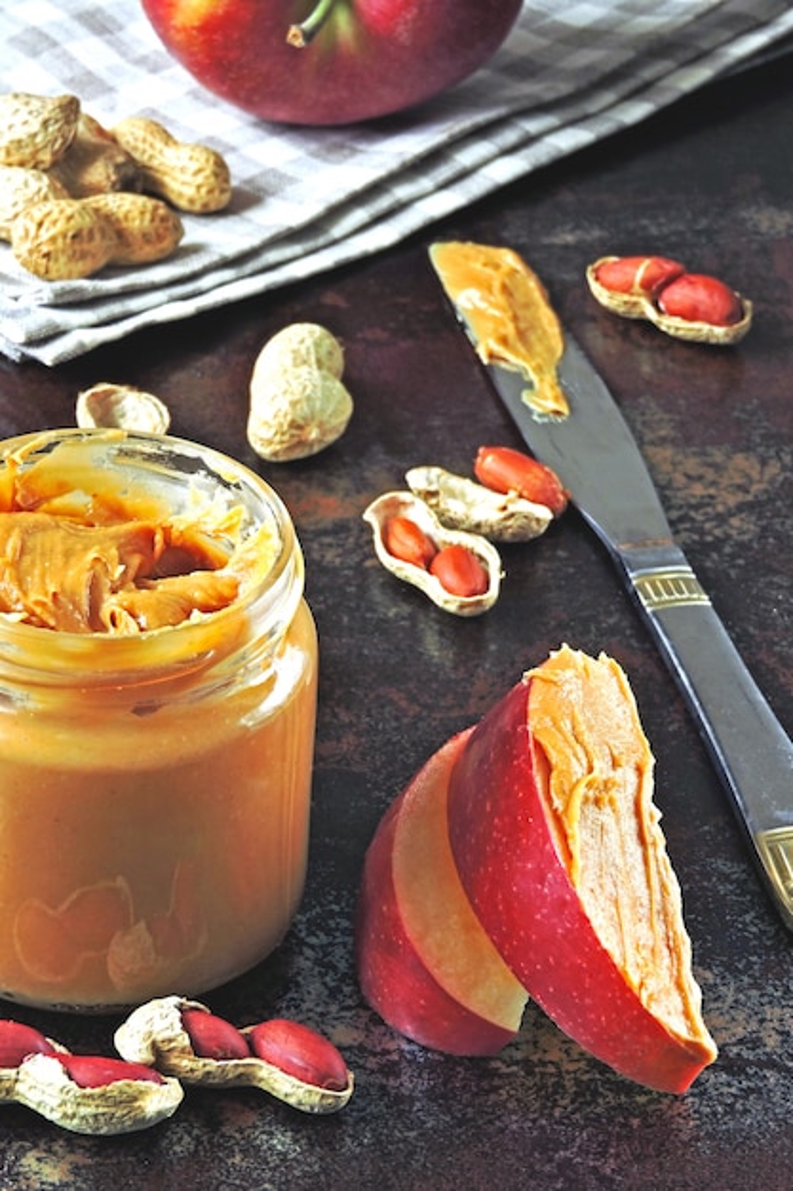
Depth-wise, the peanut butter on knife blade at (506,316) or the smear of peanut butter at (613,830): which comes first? smear of peanut butter
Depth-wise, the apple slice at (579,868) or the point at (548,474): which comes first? apple slice at (579,868)
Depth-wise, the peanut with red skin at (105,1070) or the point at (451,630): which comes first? peanut with red skin at (105,1070)
